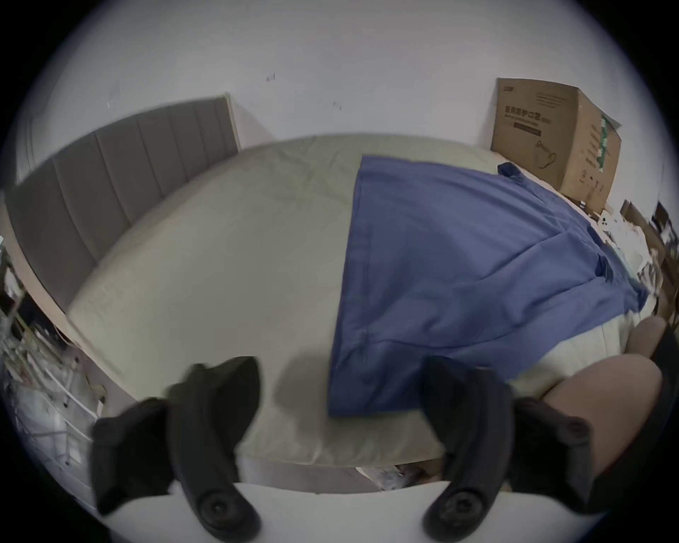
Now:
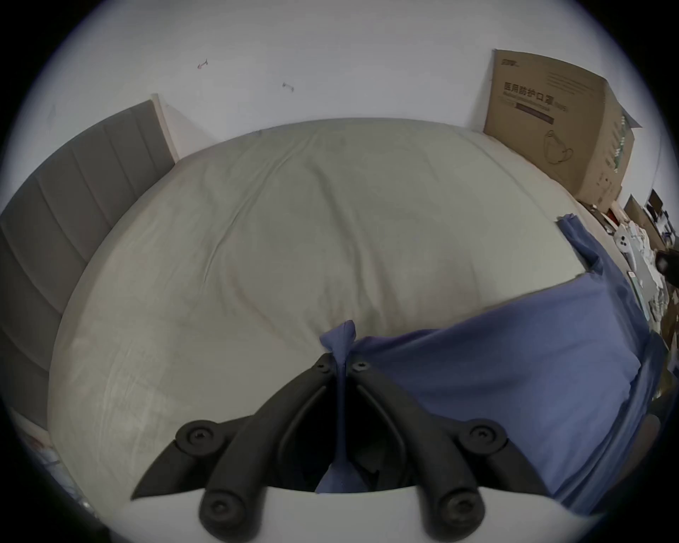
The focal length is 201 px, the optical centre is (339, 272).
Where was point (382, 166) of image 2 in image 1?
[404, 157]
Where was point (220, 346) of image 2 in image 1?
[327, 196]
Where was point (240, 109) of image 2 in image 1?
[298, 117]
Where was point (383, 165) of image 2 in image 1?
[404, 156]
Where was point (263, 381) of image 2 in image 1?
[351, 202]
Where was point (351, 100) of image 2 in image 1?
[384, 120]
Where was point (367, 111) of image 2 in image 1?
[396, 129]
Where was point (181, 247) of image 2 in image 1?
[287, 176]
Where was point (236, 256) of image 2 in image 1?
[329, 177]
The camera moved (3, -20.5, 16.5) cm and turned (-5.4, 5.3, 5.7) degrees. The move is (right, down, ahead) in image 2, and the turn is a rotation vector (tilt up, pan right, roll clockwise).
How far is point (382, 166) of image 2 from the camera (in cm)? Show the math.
In image 1: (404, 157)
Lens distortion: too large to triangulate
Depth ~ 29.8 cm
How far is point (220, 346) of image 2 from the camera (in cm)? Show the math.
In image 1: (327, 196)
Lens distortion: too large to triangulate
Depth ~ 12.9 cm
